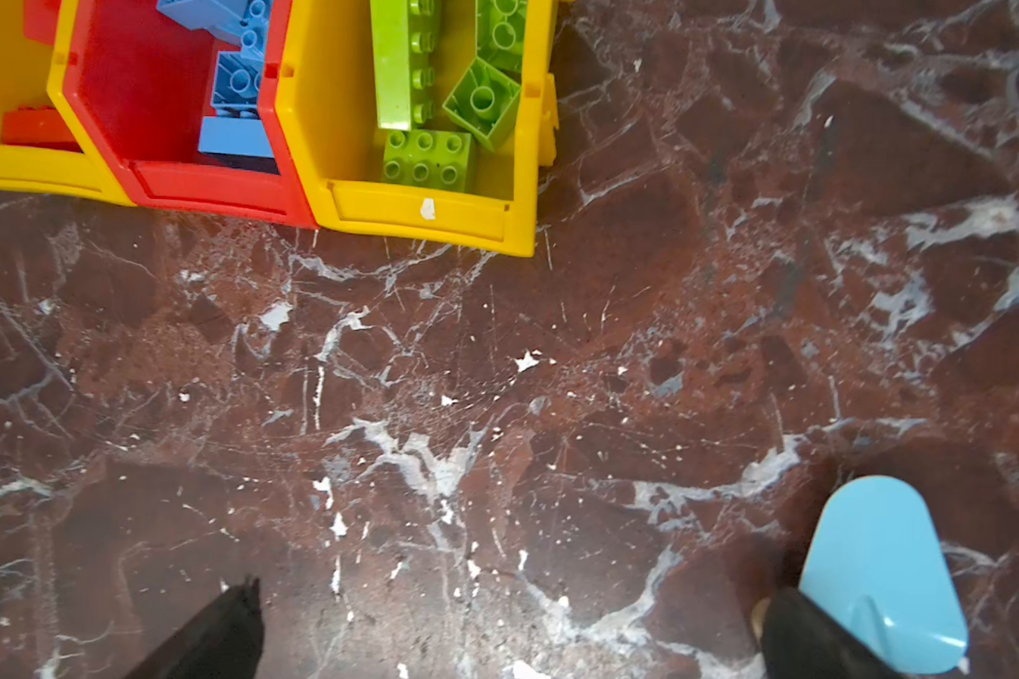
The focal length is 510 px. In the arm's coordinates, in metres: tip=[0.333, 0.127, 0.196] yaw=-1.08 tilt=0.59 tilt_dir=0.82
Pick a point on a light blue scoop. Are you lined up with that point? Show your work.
Light blue scoop: pixel (879, 579)
Where the gripper would land: (574, 451)
Offset right in the image ≈ 0.140 m
Offset up in the image ≈ -0.050 m
Image right, in the arm's axes = (cos(yaw), sin(yaw)) = (cos(-1.08), sin(-1.08)) = (0.471, -0.882)
Image up, in the arm's axes = (-sin(yaw), cos(yaw)) = (0.882, 0.471)
Move = offset right · image right + offset up · image up = 0.140 · (0.471, -0.882) + (-0.050) · (0.882, 0.471) = (0.022, -0.147) m
Goal = tip + move = (0.333, 0.127) + (0.022, -0.147) = (0.355, -0.020) m
Distance to move = √(0.022² + (-0.147)²) = 0.149 m
Lined up (within 0.02 m)? 0.149 ≥ 0.02, so no
